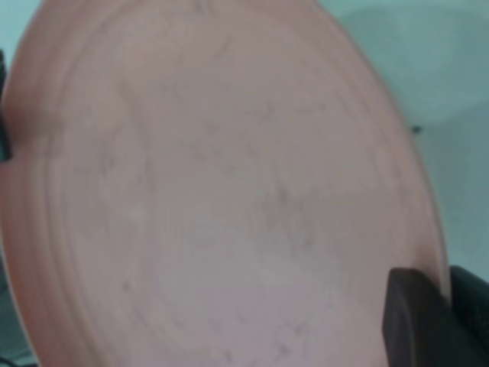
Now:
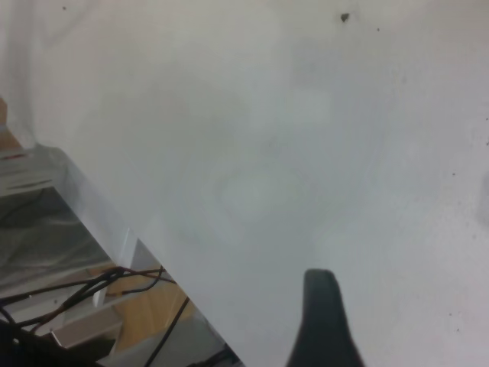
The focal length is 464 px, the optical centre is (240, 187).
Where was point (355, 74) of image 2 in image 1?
[427, 184]
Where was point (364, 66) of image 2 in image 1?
[437, 178]
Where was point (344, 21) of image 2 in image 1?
[417, 131]
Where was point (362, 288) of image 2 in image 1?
out of view
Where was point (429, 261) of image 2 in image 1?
out of view
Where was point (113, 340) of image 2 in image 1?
out of view
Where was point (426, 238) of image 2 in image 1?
out of view
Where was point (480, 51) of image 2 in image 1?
out of view
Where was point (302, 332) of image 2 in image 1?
on the gripper
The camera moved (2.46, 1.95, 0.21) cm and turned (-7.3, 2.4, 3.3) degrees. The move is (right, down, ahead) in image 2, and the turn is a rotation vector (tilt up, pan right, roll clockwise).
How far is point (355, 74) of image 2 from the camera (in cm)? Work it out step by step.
In image 1: (427, 184)
Lens distortion: small
With the camera's turn undone = (427, 184) rotated by (7.3, -2.4, -3.3) degrees = (404, 115)
Shift in x = 404 - 355 = 49 px
Pixels from centre = 404 - 240 = 164 px
Depth = (focal length * move right - pixels from centre * move ahead) / shift = (464 * 2.46 - 164 * 0.21) / 49 = (1141.44 - 34.44) / 49 = 1107 / 49 = 22.6 cm
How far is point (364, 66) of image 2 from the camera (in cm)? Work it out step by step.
In image 1: (437, 178)
Lens distortion: small
With the camera's turn undone = (437, 178) rotated by (7.3, -2.4, -3.3) degrees = (414, 108)
Shift in x = 414 - 364 = 50 px
Pixels from centre = 414 - 240 = 174 px
Depth = (focal length * move right - pixels from centre * move ahead) / shift = (464 * 2.46 - 174 * 0.21) / 50 = (1141.44 - 36.54) / 50 = 1104.9 / 50 = 22.1 cm
